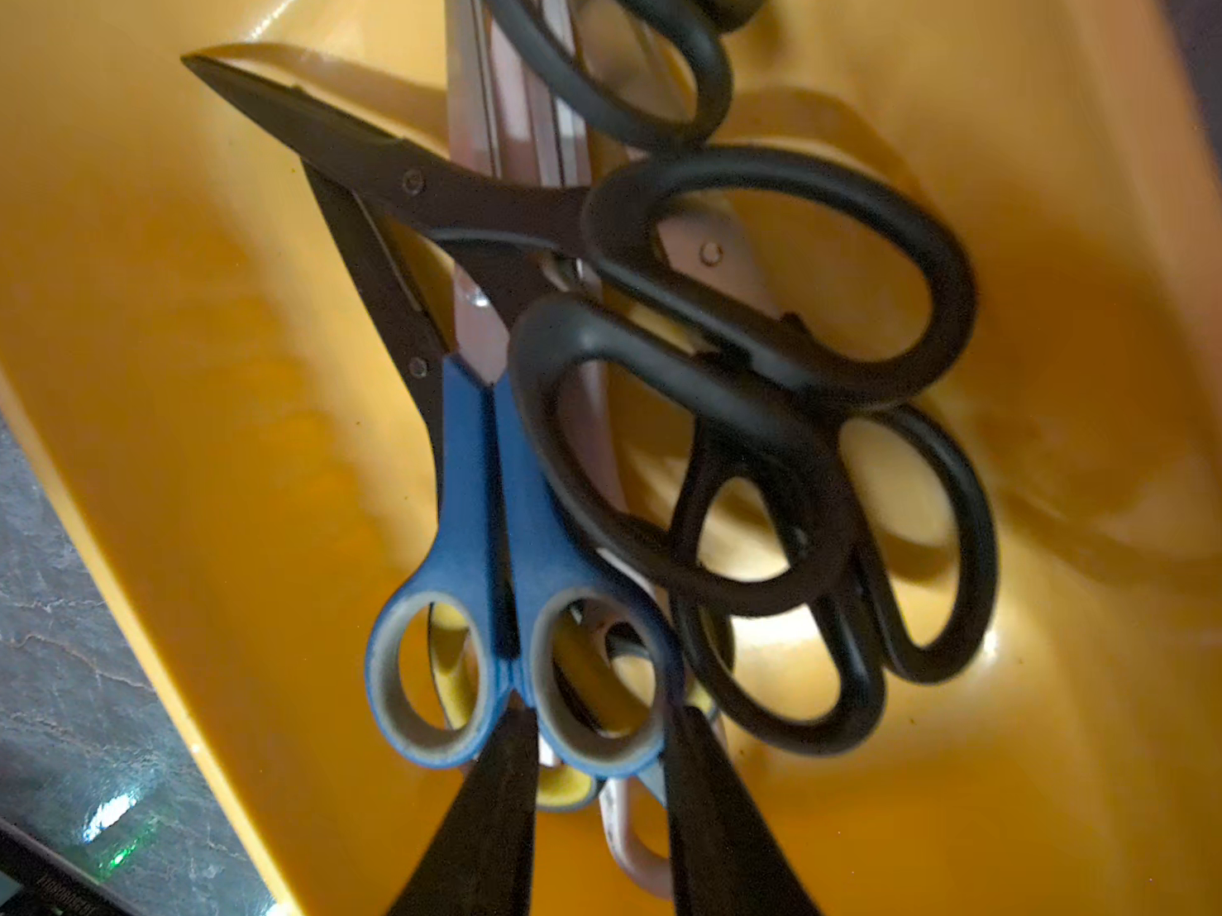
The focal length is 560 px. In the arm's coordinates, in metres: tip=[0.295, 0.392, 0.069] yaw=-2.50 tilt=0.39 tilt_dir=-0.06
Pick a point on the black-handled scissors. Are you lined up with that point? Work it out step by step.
Black-handled scissors: at (489, 220)
Spot straight below the gripper: (621, 680)
Gap right in the picture: about -0.028 m
Gap up in the picture: about 0.082 m
Picture right, in the arm's axes = (cos(yaw), sin(yaw)) = (cos(-2.50), sin(-2.50)) = (-0.801, -0.598)
Picture up, in the arm's axes = (-sin(yaw), cos(yaw)) = (0.598, -0.801)
Move = gap right * picture right + gap up * picture up = -0.028 * (-0.801, -0.598) + 0.082 * (0.598, -0.801) = (0.071, -0.049) m
New position = tip + move = (0.295, 0.392) + (0.071, -0.049) = (0.366, 0.343) m
Length of the move = sqrt(0.071^2 + (-0.049)^2) = 0.086 m
Lined up (within 0.02 m)? 0.086 >= 0.02, so no
